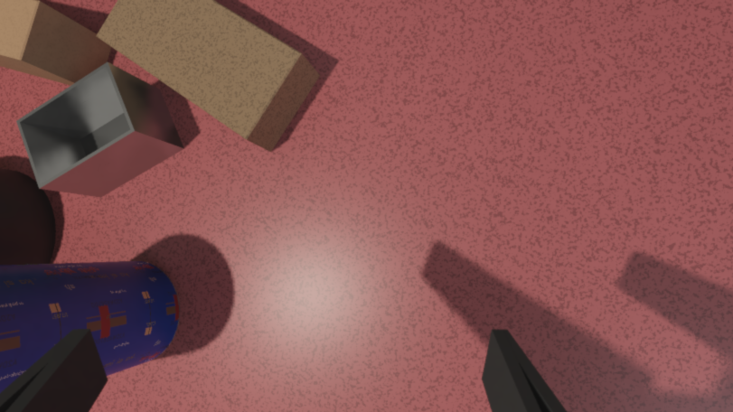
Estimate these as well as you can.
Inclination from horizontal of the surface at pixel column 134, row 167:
90°
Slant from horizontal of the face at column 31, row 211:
90°
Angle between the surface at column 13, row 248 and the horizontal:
90°
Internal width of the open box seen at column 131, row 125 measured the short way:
0.04 m
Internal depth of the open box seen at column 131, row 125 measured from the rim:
0.04 m
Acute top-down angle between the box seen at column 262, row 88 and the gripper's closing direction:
34°
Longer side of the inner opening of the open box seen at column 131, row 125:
0.07 m
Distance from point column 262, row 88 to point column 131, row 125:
0.08 m
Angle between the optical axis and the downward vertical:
14°
